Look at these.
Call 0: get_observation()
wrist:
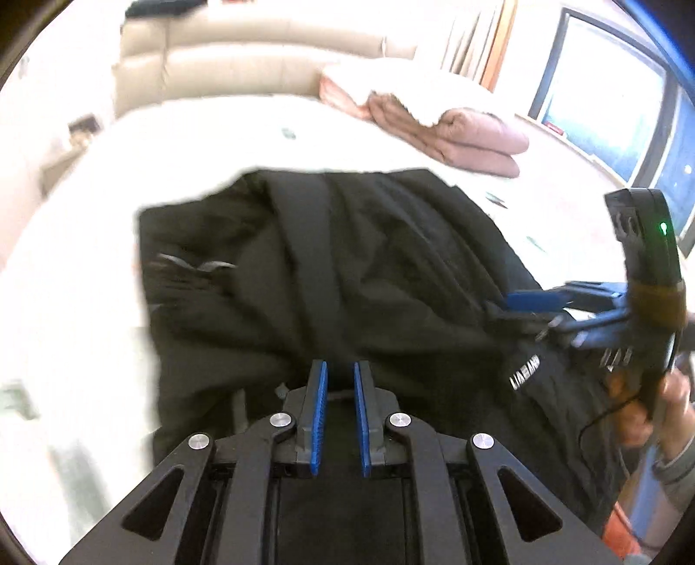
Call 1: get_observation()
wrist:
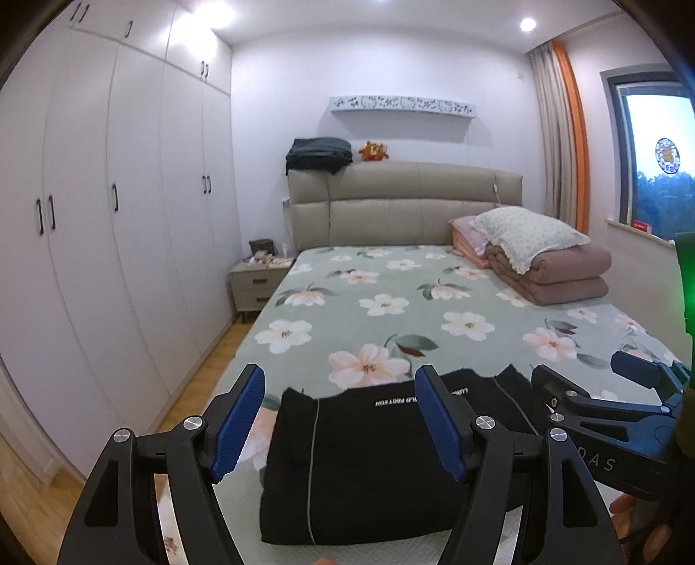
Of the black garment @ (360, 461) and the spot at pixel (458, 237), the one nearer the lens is the black garment @ (360, 461).
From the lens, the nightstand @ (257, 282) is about 188.9 centimetres away.
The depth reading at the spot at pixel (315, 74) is 162.0 centimetres.
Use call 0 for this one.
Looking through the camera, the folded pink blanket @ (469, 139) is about 71.6 centimetres away.
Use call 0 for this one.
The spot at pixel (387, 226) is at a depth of 21.8 centimetres.
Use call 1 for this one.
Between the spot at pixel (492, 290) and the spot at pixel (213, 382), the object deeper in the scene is the spot at pixel (213, 382).
